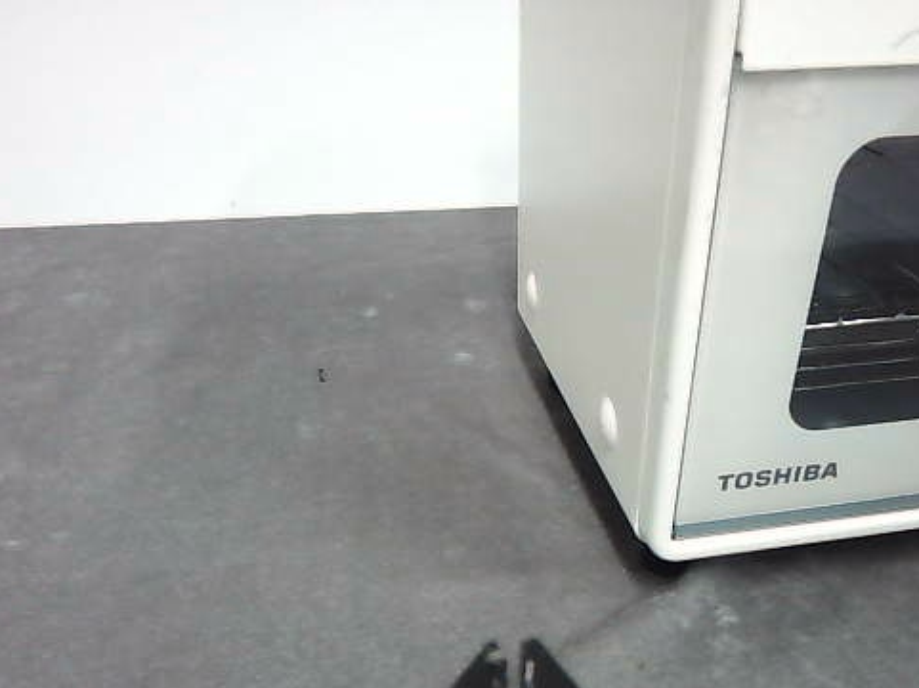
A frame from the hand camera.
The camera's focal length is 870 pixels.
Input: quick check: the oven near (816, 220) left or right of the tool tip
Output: right
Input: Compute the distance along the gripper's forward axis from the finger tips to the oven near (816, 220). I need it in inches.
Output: 4.9
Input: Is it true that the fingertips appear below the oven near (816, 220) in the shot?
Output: yes
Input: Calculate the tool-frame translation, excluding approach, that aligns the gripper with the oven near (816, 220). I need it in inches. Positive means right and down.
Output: (3.2, -2.0)
